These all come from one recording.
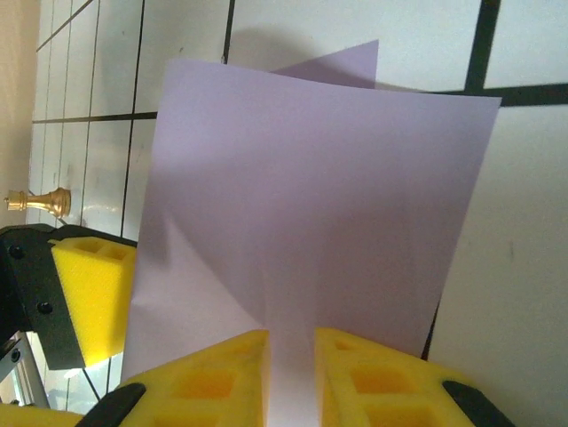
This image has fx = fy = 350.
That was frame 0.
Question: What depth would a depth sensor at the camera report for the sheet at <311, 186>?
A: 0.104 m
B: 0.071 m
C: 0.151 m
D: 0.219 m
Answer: A: 0.104 m

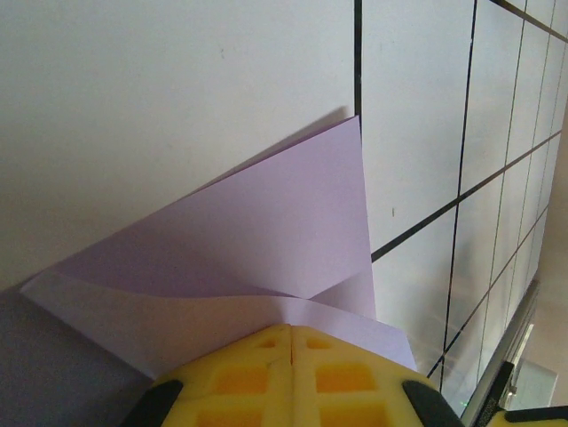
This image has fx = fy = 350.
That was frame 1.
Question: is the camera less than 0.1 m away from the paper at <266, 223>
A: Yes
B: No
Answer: A: Yes

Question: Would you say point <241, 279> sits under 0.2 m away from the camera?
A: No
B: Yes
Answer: B: Yes

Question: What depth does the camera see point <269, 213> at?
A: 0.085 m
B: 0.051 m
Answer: A: 0.085 m

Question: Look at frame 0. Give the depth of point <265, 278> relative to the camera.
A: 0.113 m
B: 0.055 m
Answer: A: 0.113 m

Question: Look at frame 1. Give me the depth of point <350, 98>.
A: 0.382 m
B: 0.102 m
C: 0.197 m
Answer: B: 0.102 m

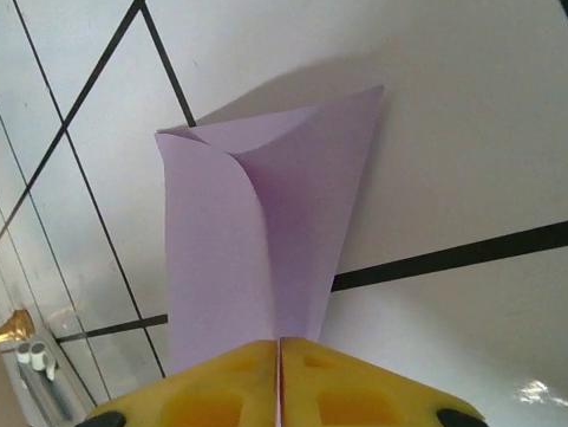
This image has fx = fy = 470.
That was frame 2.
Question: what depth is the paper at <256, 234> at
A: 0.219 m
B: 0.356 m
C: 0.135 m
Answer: C: 0.135 m

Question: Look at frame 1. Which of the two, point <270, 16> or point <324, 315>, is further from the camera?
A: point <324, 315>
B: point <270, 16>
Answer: A: point <324, 315>

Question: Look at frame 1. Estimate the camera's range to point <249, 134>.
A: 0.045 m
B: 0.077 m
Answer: B: 0.077 m

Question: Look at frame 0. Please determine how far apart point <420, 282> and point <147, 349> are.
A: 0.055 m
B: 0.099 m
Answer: B: 0.099 m

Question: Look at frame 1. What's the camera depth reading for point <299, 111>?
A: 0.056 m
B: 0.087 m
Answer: B: 0.087 m

